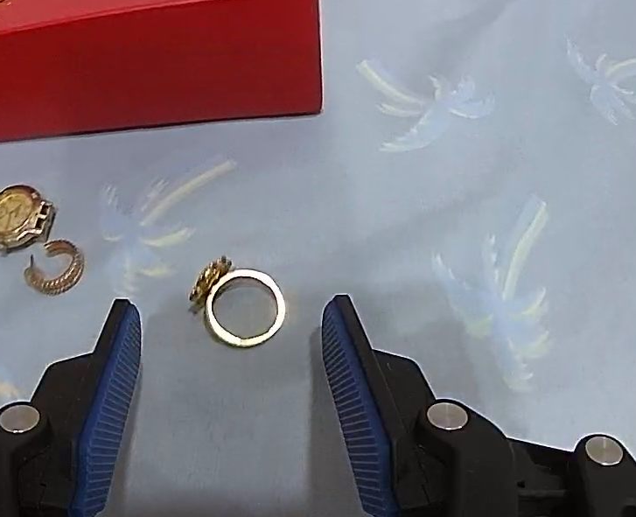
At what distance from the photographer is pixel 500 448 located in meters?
0.08

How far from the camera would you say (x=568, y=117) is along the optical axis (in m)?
0.17

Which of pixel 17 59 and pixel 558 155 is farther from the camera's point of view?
pixel 558 155

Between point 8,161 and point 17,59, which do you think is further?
point 8,161

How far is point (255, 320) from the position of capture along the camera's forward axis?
0.14m

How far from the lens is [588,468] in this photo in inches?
2.90

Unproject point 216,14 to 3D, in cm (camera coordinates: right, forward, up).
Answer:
(-2.7, 13.8, 6.8)

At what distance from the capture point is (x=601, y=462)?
0.243 ft

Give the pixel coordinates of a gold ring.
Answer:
[246, 307]

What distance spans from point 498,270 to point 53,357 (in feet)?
0.41

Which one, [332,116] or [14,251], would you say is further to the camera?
[332,116]

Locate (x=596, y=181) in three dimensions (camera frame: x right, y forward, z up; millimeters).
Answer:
(93, 161, 22)

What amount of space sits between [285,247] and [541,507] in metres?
0.10

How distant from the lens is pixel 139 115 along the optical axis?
0.17m

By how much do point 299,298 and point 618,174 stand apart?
114mm

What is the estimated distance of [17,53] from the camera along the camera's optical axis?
0.457 feet

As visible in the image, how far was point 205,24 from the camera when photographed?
5.55 inches

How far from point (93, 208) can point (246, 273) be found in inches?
2.23
